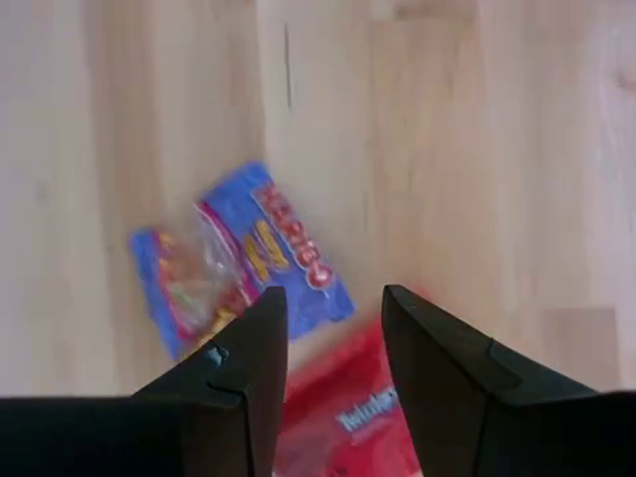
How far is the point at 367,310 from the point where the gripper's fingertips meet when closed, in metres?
0.07

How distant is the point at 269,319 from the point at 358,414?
103 mm

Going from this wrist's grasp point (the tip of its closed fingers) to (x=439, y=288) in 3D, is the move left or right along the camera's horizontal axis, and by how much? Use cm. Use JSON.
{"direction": "right", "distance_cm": 4.1}

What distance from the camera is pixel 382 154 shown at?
17.4 centimetres

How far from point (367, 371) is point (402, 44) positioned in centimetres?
13.1

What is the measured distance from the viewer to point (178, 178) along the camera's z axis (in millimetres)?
177

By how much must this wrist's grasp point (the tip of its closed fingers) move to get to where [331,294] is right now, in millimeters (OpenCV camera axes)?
(-2, 4, 59)

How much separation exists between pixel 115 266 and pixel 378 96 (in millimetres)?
130

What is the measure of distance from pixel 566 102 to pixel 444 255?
7.7cm

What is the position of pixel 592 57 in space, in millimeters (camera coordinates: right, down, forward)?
(108, -71, 171)

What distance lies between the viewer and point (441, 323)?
0.09 metres

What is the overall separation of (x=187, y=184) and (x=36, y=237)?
0.07m

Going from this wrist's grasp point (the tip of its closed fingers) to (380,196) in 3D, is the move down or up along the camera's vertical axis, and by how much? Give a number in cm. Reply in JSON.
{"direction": "up", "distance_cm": 3.4}

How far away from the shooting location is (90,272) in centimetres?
17.9

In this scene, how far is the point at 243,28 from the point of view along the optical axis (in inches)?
6.95

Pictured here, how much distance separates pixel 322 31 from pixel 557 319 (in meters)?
0.15

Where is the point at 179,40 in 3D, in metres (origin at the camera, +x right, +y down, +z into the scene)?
(-0.058, -0.083, 0.177)

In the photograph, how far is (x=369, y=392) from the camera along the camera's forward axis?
0.17 metres

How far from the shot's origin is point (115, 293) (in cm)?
17.8

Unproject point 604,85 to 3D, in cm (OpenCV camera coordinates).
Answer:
(11.3, -6.0, 17.1)

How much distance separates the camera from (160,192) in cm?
17.7

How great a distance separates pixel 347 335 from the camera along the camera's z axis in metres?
0.17
